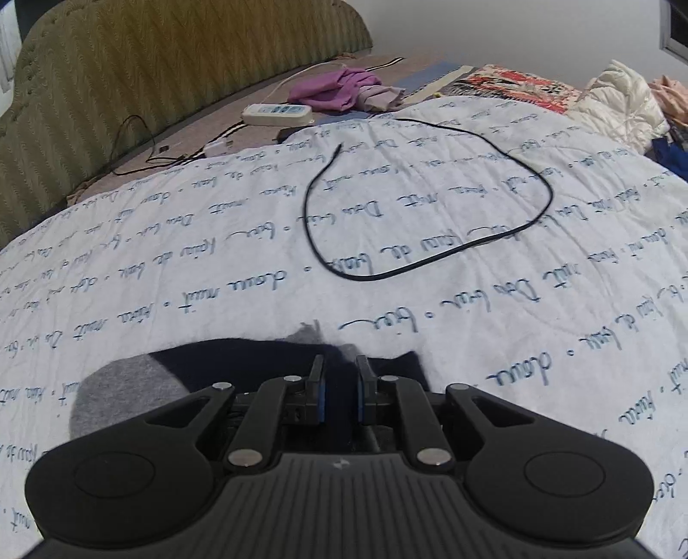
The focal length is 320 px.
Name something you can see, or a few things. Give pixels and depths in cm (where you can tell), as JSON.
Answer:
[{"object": "purple cloth", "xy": [336, 88], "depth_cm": 67.1}, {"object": "white power strip", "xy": [277, 113], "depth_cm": 63.5}, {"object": "green headboard", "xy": [151, 65], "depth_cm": 65.0}, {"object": "black cable", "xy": [430, 258]}]

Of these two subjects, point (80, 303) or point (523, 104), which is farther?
point (523, 104)

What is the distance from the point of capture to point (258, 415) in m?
0.075

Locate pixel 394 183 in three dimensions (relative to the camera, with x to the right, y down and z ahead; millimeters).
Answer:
(59, -109, 330)

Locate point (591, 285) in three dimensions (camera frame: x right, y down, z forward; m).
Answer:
(0.210, 0.000, 0.209)

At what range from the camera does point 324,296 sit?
24.0cm

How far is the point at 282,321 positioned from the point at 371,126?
0.347 metres

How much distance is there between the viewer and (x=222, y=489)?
0.165 ft

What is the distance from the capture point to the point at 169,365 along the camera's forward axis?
0.190m

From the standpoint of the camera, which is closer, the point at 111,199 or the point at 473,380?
the point at 473,380

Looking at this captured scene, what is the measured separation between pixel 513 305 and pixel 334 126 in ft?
1.226

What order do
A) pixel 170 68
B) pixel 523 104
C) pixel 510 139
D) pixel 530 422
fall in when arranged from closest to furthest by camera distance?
pixel 530 422
pixel 510 139
pixel 523 104
pixel 170 68

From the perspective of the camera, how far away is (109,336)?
23.3 centimetres

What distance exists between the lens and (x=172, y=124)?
2.669 ft

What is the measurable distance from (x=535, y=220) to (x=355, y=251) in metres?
0.181

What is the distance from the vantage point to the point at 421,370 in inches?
6.99

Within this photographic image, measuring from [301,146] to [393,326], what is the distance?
32.6 cm

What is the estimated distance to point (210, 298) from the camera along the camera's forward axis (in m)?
0.250
